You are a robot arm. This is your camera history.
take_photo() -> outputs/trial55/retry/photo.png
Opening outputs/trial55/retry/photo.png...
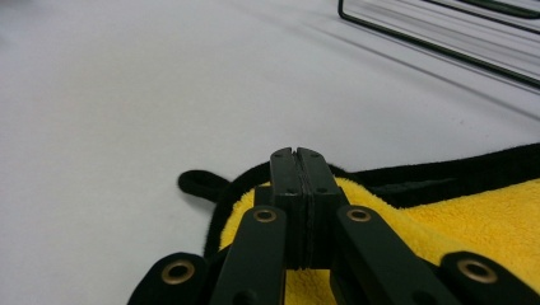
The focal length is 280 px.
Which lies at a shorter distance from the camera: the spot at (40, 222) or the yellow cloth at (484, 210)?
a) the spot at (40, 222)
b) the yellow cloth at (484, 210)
b
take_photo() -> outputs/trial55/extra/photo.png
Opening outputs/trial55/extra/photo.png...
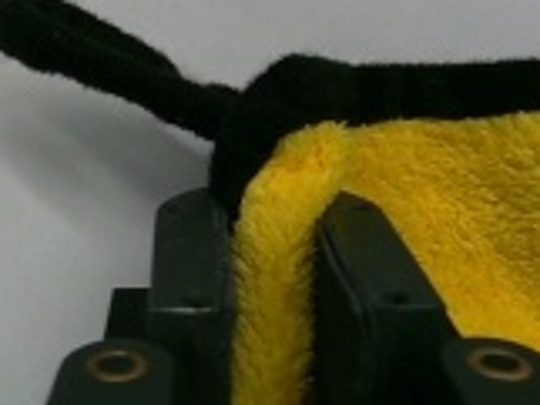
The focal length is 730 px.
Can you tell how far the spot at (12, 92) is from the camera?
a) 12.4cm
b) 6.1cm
a
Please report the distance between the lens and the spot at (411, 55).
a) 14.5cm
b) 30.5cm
a
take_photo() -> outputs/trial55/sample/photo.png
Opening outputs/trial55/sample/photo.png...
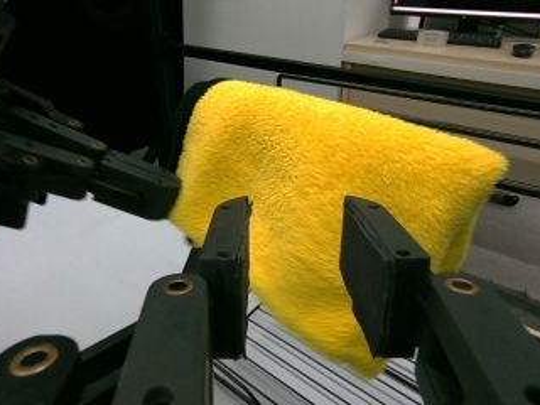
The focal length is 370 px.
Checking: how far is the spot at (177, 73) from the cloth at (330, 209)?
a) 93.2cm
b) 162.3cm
b
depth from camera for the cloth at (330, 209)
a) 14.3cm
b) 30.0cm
a
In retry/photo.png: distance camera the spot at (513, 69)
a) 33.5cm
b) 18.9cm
b
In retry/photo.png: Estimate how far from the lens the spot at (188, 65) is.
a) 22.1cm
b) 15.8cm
a
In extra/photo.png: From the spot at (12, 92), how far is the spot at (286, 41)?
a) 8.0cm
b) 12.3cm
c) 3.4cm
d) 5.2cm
d
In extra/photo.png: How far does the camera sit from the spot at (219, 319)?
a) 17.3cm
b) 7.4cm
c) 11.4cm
b
